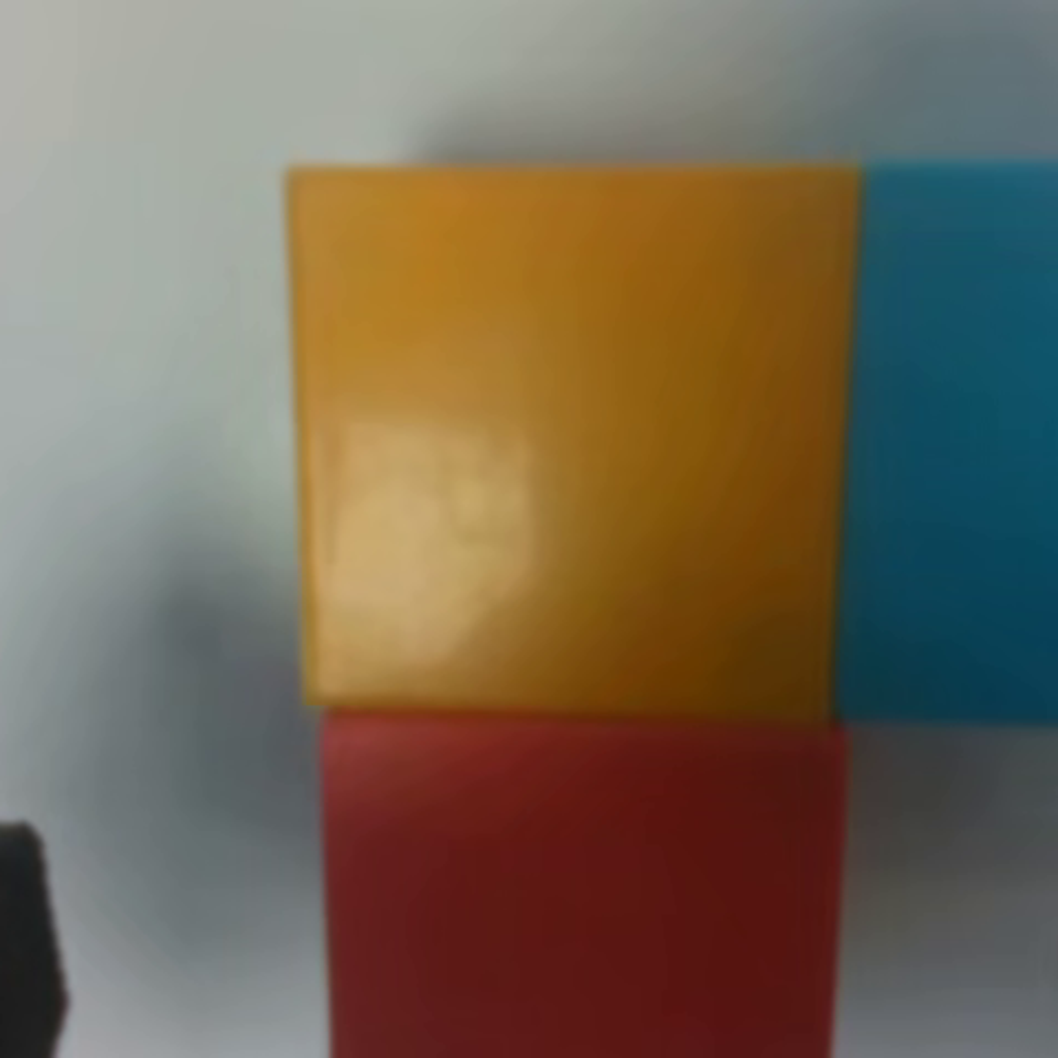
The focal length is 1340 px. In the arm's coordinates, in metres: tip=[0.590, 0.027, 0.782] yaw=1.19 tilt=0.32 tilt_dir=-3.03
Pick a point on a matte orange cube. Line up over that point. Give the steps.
Matte orange cube: pixel (567, 441)
Where the gripper would land: (563, 753)
Gap right in the picture ≈ 0.004 m
Gap up in the picture ≈ 0.039 m
Picture right, in the arm's axes = (cos(yaw), sin(yaw)) = (cos(1.19), sin(1.19)) = (0.372, 0.928)
Picture up, in the arm's axes = (-sin(yaw), cos(yaw)) = (-0.928, 0.372)
Move = gap right × picture right + gap up × picture up = 0.004 × (0.372, 0.928) + 0.039 × (-0.928, 0.372) = (-0.035, 0.018) m
Target = tip + move = (0.590, 0.027) + (-0.035, 0.018) = (0.555, 0.045) m
Distance to move = √((-0.035)² + 0.018²) = 0.039 m
Lined up to begin with (within 0.02 m)? 0.039 ≥ 0.02, so no
